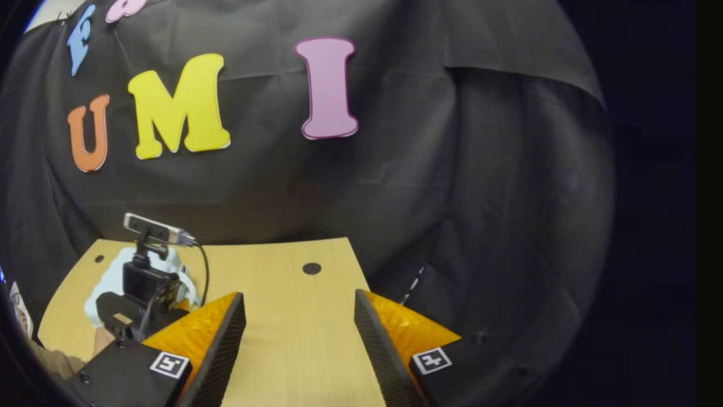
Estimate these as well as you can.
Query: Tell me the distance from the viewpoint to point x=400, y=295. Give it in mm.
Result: 1155 mm
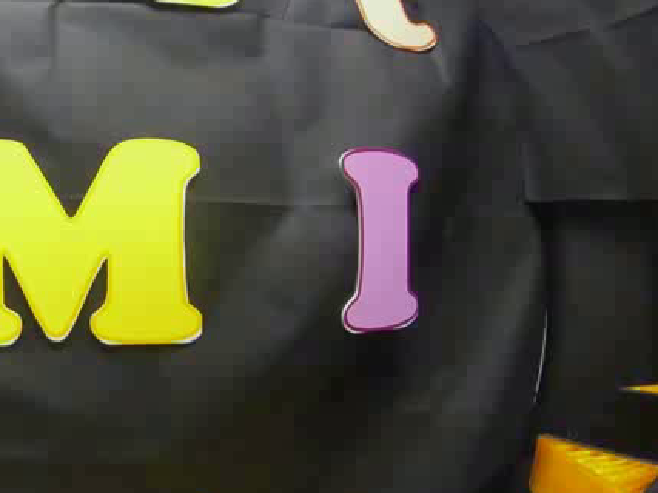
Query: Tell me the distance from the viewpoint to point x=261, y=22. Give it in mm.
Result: 716 mm
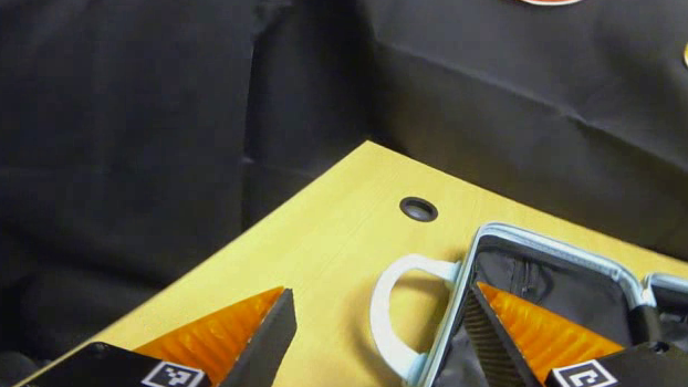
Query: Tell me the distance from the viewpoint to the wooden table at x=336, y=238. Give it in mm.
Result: 343 mm
